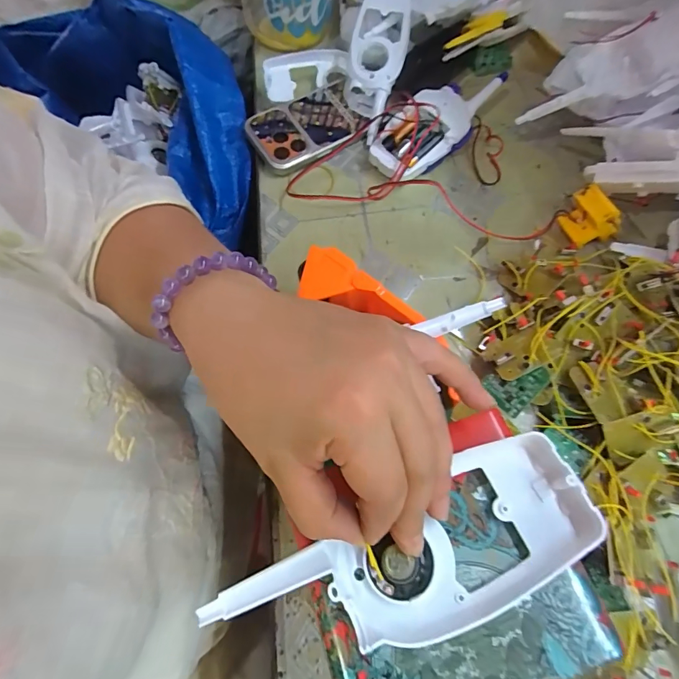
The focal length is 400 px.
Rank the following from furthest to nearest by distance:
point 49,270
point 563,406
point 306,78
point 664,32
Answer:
point 306,78 > point 664,32 > point 563,406 > point 49,270

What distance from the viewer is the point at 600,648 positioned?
0.170 meters

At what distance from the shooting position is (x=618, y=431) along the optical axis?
268 mm

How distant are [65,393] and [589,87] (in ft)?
1.510

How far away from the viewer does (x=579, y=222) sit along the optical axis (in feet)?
1.147

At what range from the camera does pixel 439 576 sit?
180mm

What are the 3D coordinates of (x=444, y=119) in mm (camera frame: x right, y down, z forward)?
(101, -213, 386)

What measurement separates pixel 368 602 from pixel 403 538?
0.035 metres

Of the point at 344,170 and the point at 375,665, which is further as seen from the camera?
the point at 344,170

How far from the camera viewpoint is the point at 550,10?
409mm

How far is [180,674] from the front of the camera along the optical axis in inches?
10.86

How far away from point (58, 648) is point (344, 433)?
0.537 ft

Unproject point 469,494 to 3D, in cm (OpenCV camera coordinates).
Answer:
(6.1, 7.3, 19.6)

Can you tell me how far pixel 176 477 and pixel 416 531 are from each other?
0.169 m

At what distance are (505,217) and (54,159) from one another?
13.88 inches

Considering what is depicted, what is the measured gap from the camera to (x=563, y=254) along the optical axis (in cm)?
35.0

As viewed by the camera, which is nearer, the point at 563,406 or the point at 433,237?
the point at 563,406

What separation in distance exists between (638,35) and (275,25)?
1.207 feet

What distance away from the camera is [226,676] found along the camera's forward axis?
0.355 metres

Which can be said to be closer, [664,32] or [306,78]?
[664,32]

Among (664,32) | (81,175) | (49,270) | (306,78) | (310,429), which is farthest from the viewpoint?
(306,78)

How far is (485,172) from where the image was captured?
0.389 metres

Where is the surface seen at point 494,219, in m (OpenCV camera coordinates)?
(0.145, -0.114, 0.378)
